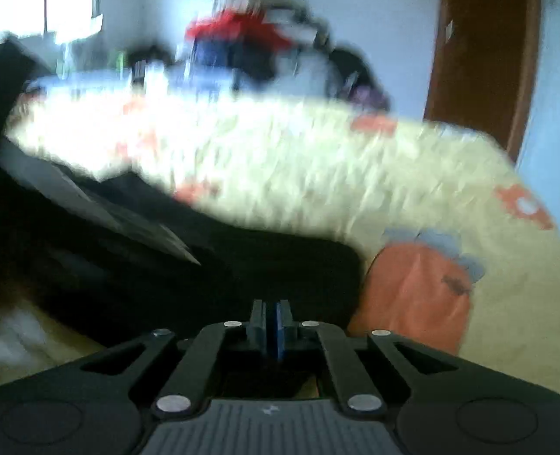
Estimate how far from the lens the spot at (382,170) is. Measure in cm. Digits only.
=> 40.5
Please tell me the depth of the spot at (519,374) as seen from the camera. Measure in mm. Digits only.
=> 151
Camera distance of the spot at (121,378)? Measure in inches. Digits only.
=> 2.3
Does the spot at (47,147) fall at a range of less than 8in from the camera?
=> No
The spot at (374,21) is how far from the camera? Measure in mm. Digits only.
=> 1916
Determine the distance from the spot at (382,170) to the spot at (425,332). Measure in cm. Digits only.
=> 26.3
